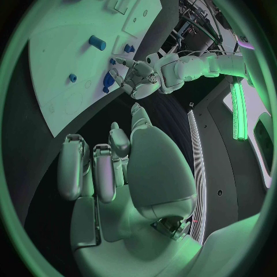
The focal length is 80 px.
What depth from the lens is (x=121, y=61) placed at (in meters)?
0.204

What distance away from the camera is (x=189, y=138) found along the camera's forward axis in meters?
1.901

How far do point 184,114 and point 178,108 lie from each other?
561mm

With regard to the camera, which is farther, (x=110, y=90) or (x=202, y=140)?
(x=202, y=140)

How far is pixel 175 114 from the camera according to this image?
1857 millimetres

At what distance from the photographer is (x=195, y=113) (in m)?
2.572

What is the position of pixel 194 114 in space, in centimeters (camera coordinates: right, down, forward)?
(239.9, -80.2, 259.8)

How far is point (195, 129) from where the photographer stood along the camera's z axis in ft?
7.311

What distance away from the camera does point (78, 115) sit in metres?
0.239

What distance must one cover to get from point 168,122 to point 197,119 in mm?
1934

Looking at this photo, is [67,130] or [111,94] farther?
[111,94]

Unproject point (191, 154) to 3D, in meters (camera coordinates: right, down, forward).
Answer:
(1.368, 0.308, 1.635)

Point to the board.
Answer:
[63, 51]

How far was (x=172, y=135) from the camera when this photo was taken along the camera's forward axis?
134.4cm

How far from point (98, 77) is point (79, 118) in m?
0.144

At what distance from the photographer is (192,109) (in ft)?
9.216

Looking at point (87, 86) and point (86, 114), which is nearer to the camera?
point (87, 86)

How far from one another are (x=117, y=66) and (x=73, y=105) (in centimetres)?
19.7
